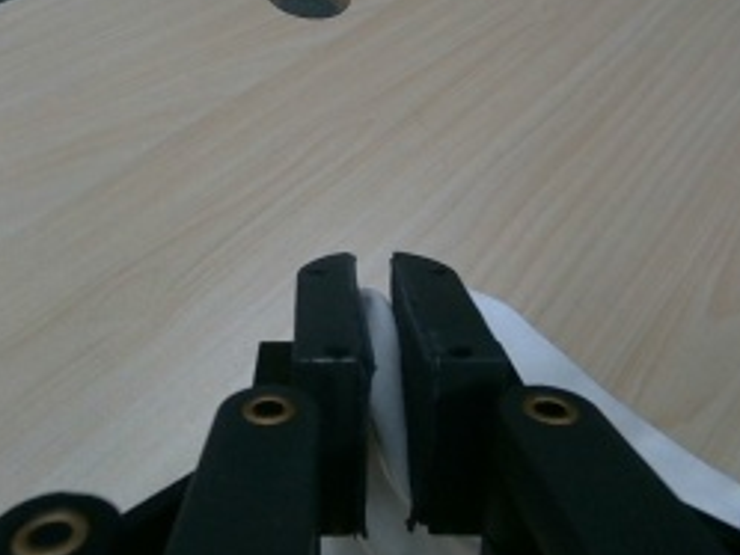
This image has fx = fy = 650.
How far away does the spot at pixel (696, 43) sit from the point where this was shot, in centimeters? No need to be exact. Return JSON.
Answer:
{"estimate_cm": 40}
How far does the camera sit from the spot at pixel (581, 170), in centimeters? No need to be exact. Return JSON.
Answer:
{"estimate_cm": 32}
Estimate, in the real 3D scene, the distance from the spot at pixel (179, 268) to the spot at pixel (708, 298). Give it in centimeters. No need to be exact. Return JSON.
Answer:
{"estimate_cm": 23}
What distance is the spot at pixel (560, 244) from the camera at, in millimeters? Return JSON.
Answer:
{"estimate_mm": 293}
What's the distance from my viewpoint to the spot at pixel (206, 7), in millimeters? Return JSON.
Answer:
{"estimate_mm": 329}
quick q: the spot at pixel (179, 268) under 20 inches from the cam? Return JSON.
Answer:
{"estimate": true}
